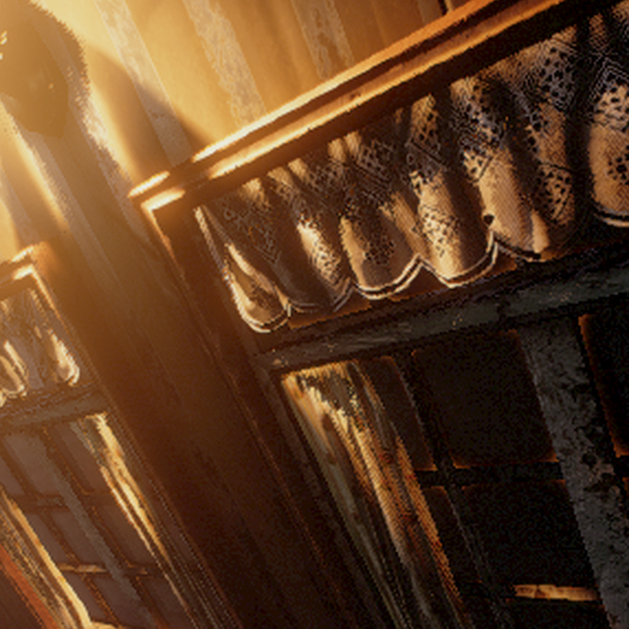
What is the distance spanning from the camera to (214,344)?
5.51 feet

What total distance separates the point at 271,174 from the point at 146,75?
0.38 meters

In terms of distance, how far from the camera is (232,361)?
1681 millimetres

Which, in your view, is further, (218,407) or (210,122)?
(218,407)

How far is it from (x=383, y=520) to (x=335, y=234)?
2.29ft

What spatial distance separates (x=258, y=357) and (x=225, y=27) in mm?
650

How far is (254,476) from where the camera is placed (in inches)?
76.2

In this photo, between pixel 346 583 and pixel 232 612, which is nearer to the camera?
pixel 346 583

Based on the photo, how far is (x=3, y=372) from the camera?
257cm

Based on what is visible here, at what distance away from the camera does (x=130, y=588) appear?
2.68 meters

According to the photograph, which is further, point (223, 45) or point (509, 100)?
point (223, 45)

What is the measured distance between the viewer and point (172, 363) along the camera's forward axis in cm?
194

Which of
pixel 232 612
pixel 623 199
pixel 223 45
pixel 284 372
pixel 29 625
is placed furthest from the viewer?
pixel 29 625

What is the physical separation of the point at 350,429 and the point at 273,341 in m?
0.28

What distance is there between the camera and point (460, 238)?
1.25m

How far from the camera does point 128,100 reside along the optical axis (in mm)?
1666

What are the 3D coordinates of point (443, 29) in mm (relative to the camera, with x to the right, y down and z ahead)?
(190, -394, 1128)

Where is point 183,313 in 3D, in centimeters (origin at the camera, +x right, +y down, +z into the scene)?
(-33, 2, 184)

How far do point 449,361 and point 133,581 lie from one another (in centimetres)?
913

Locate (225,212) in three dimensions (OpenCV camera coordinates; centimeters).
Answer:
(-18, -19, 154)

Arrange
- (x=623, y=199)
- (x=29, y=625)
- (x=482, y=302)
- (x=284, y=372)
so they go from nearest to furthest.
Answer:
(x=623, y=199) → (x=482, y=302) → (x=284, y=372) → (x=29, y=625)

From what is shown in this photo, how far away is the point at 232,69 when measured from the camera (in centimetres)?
148

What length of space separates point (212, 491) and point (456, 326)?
1.08 metres
